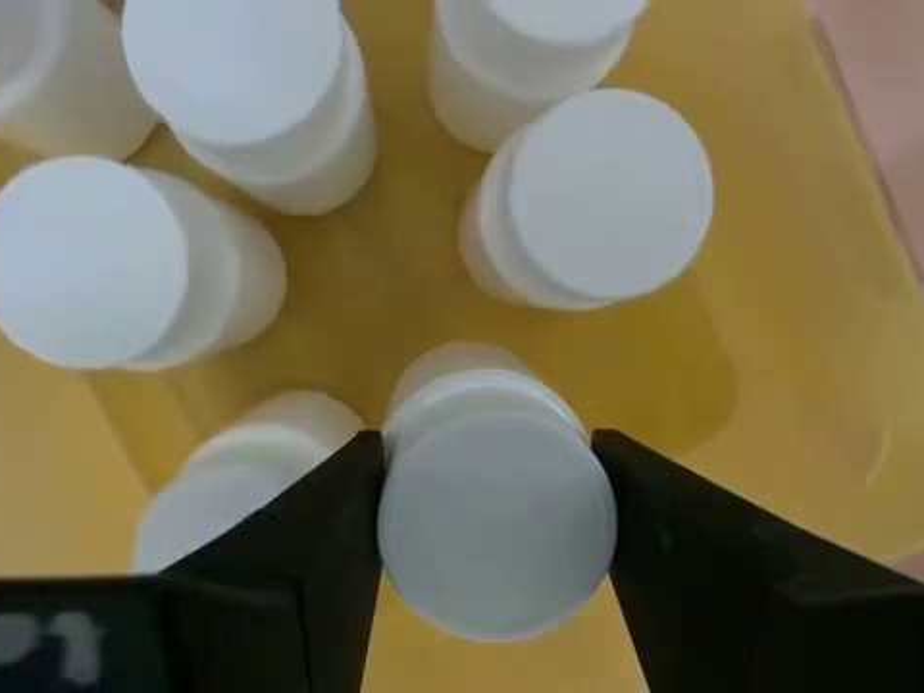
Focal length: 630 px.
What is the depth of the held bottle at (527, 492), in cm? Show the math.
Actual size ~ 3.4 cm
Edges: (382, 492), (613, 492)
Size in pixels = 613 - 382 = 231 px
Depth = focal length * actual size / size in pixels = 630 * 3.4 / 231 = 9.3 cm
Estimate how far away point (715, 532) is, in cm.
6.8
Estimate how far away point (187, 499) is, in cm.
10.6
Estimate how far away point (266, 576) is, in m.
0.06
